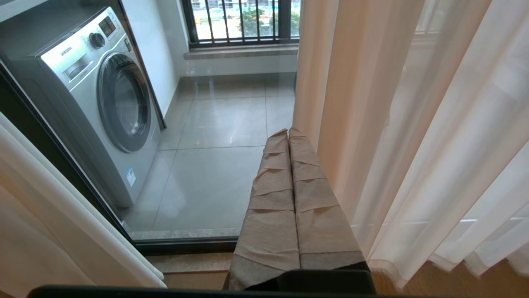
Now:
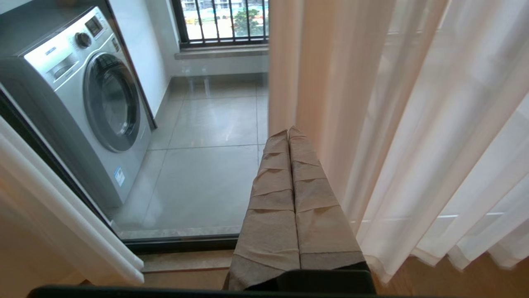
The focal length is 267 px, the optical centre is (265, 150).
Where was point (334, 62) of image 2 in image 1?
[363, 62]
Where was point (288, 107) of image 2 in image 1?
[313, 109]
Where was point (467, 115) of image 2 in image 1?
[495, 117]
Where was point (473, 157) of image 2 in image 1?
[500, 161]
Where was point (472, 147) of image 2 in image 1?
[500, 150]
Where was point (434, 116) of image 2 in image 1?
[461, 118]
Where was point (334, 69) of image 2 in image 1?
[362, 69]
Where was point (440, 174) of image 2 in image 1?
[464, 178]
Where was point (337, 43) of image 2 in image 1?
[367, 43]
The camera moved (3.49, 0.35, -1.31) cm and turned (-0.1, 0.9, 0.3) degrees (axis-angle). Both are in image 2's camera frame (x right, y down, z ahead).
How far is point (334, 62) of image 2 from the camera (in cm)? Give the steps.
Same point in image 1: (363, 62)
Lens distortion: small
With the camera's turn undone = (363, 62) rotated by (0.1, -0.9, -0.3) degrees = (358, 61)
Disparity in x = 358 - 334 = 24 px
Pixels from centre = 358 - 265 = 93 px
Depth = (focal length × move right - pixels from centre × move ahead) / disparity = (267 × 3.49 - 93 × (-1.31)) / 24 = (931.83 - (-121.83)) / 24 = 1053.66 / 24 = 43.9 cm
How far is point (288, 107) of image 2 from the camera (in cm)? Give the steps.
Same point in image 1: (313, 109)
Lens distortion: small
With the camera's turn undone = (313, 109) rotated by (0.1, -0.9, -0.3) degrees = (308, 108)
Disparity in x = 308 - 288 = 20 px
Pixels from centre = 308 - 265 = 43 px
Depth = (focal length × move right - pixels from centre × move ahead) / disparity = (267 × 3.49 - 43 × (-1.31)) / 20 = (931.83 - (-56.33)) / 20 = 988.16 / 20 = 49.4 cm
